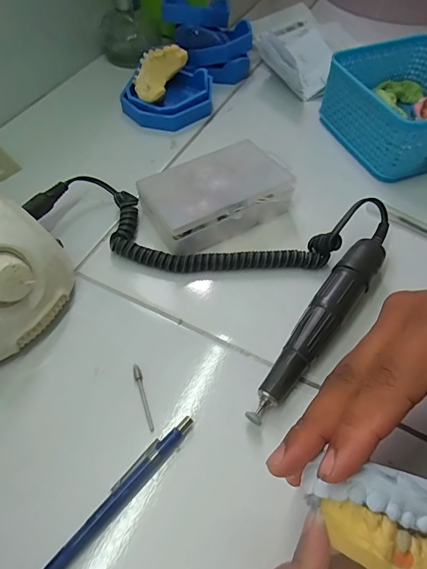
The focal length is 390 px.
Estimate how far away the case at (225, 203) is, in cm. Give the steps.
Edges: (152, 224), (290, 171)
Actual span ≈ 12.6 cm
Span in pixels = √((290 − 152)² + (224 − 171)²) = 148 px
Depth = focal length × actual span ÷ span in pixels = 390 × 12.6 ÷ 148 = 33.2 cm
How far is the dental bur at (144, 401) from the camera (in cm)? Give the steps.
Edges: (135, 363), (151, 433)
Actual span ≈ 4.6 cm
Span in pixels = √((151 − 135)² + (433 − 363)²) = 72 px
Depth = focal length × actual span ÷ span in pixels = 390 × 4.6 ÷ 72 = 24.9 cm
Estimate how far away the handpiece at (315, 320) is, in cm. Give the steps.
Edges: (377, 240), (252, 422)
Actual span ≈ 15.2 cm
Span in pixels = √((377 − 252)² + (422 − 240)²) = 221 px
Depth = focal length × actual span ÷ span in pixels = 390 × 15.2 ÷ 221 = 26.8 cm
